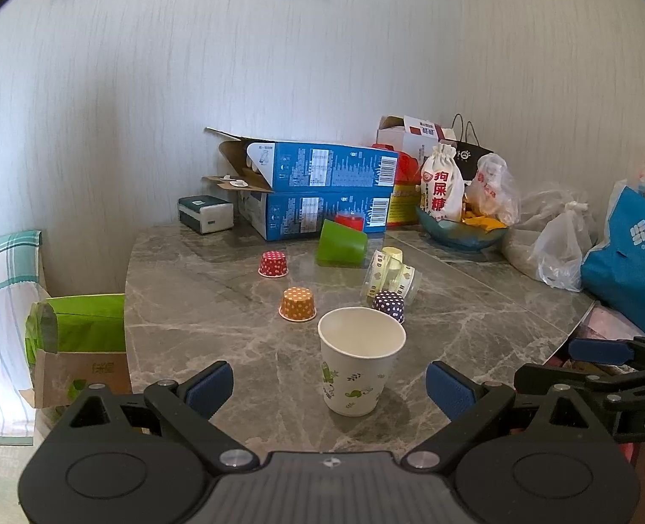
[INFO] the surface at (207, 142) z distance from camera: 740 millimetres
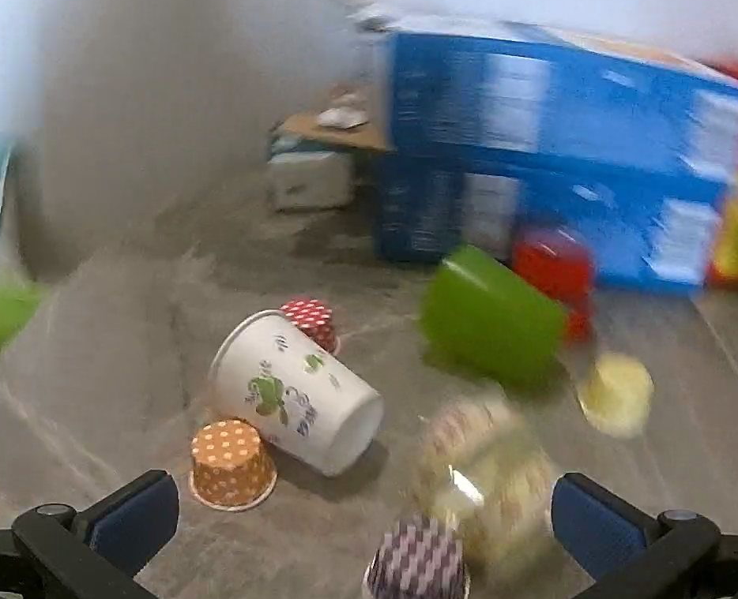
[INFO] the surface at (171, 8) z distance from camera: 661 millimetres
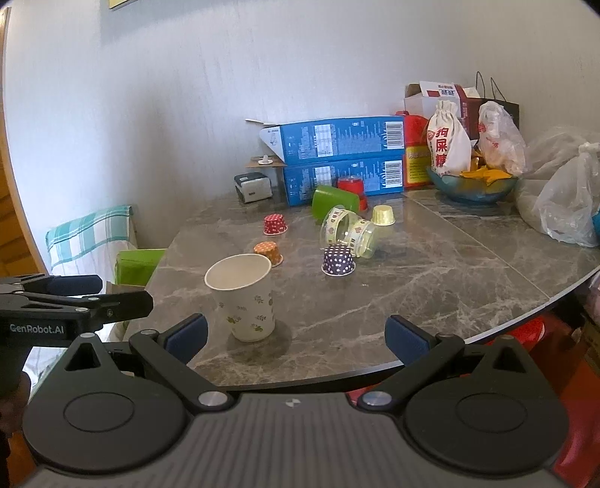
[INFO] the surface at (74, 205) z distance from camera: 843 millimetres
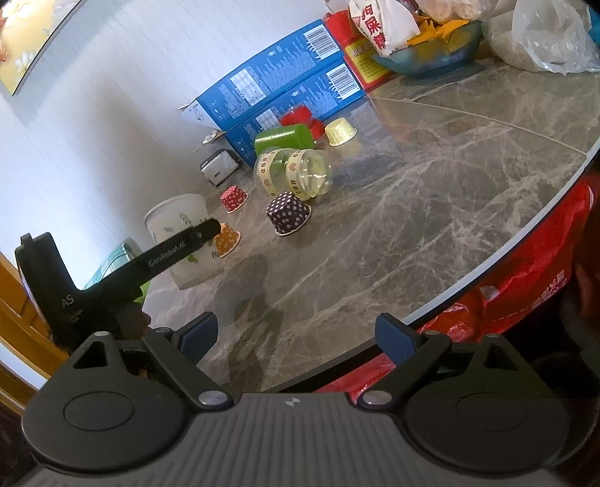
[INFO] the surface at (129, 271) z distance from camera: 166 millimetres
